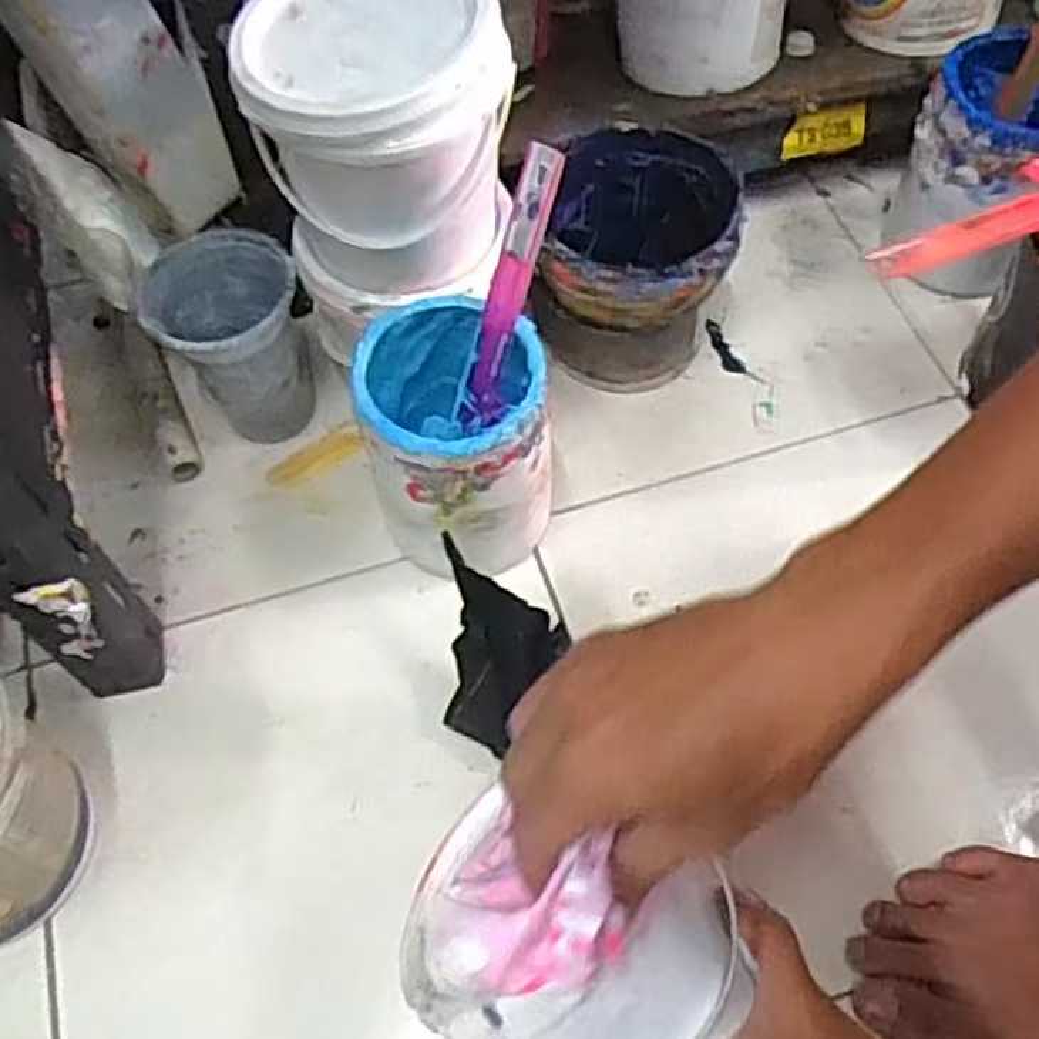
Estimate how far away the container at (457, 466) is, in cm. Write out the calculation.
Edge pixels: (448, 294), (447, 579)
True span ≈ 15.9 cm
Span in pixels = sqrt((448 - 447)^2 + (579 - 294)^2) = 285 px
Focal length ≈ 1020 px
Depth = focal length * true span / span in pixels = 1020 * 15.9 / 285 = 56.9 cm
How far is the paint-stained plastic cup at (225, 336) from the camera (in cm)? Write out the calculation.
Edge pixels: (249, 229), (249, 441)
True span ≈ 12.8 cm
Span in pixels = 441 - 229 = 212 px
Depth = focal length * true span / span in pixels = 1020 * 12.8 / 212 = 61.6 cm
